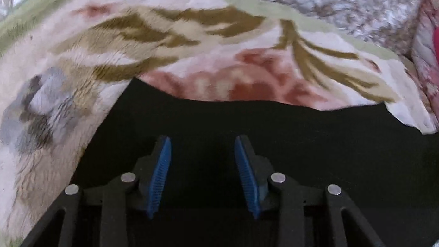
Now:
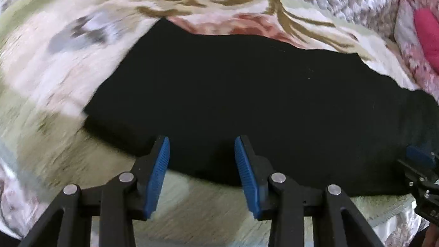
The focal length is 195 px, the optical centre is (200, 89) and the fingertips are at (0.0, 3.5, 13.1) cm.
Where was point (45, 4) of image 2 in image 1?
out of view
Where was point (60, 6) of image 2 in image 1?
[15, 57]
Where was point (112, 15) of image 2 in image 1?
[65, 82]
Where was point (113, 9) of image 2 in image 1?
[67, 69]
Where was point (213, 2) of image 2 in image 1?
[210, 34]
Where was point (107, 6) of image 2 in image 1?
[62, 62]
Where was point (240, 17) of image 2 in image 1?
[245, 59]
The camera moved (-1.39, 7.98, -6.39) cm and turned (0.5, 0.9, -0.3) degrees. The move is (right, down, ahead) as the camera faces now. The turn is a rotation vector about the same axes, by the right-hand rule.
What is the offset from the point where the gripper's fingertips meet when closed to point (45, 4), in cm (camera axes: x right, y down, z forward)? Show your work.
In image 1: out of view, so can't triangulate
Estimated depth ~ 17.8 cm
Right of the camera ~ -20.7 cm
Down from the camera ~ -11.2 cm
Offset = (right, down, depth) - fingertips = (-20.7, -11.2, 17.8) - (0.0, 3.5, 13.1) = (-20.7, -14.7, 4.7) cm
Between the fingers? no
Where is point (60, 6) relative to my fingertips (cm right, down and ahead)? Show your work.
In image 1: (15, 57)
Lens distortion: too large to triangulate
Estimated depth ~ 20.0 cm
Right of the camera ~ -19.5 cm
Down from the camera ~ -11.5 cm
Offset = (right, down, depth) - fingertips = (-19.5, -11.5, 20.0) - (0.0, 3.5, 13.1) = (-19.5, -15.0, 6.9) cm
Between the fingers? no
